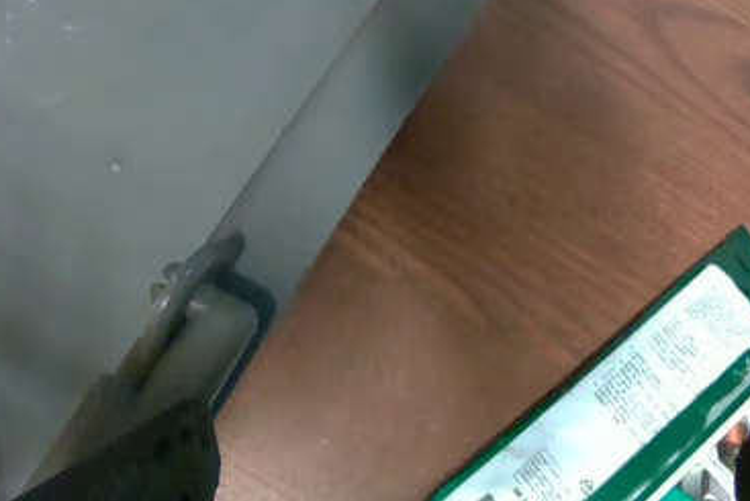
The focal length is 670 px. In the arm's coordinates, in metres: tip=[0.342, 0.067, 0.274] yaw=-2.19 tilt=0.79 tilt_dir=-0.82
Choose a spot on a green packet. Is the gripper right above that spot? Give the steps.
Green packet: pixel (593, 499)
Going straight down, the gripper lands at: (362, 436)
Error right in the picture: about 0.124 m
Error up in the picture: about -0.032 m
Picture right, in the arm's axes = (cos(yaw), sin(yaw)) = (cos(-2.19), sin(-2.19)) = (-0.580, -0.814)
Picture up, in the arm's axes = (-sin(yaw), cos(yaw)) = (0.814, -0.580)
Move = error right * picture right + error up * picture up = 0.124 * (-0.580, -0.814) + (-0.032) * (0.814, -0.580) = (-0.098, -0.082) m
Target = tip + move = (0.342, 0.067) + (-0.098, -0.082) = (0.244, -0.015) m
Distance to move = sqrt((-0.098)^2 + (-0.082)^2) = 0.128 m
Lined up (within 0.02 m)? 0.128 >= 0.02, so no
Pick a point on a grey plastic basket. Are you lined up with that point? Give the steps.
Grey plastic basket: pixel (133, 31)
Going straight down, the gripper lands at: (362, 436)
Error right in the picture: about -0.146 m
Error up in the picture: about 0.220 m
Picture right, in the arm's axes = (cos(yaw), sin(yaw)) = (cos(-2.19), sin(-2.19)) = (-0.580, -0.814)
Picture up, in the arm's axes = (-sin(yaw), cos(yaw)) = (0.814, -0.580)
Move = error right * picture right + error up * picture up = -0.146 * (-0.580, -0.814) + 0.220 * (0.814, -0.580) = (0.264, -0.009) m
Target = tip + move = (0.342, 0.067) + (0.264, -0.009) = (0.606, 0.058) m
Distance to move = sqrt(0.264^2 + (-0.009)^2) = 0.264 m
Lined up (within 0.02 m)? 0.264 >= 0.02, so no
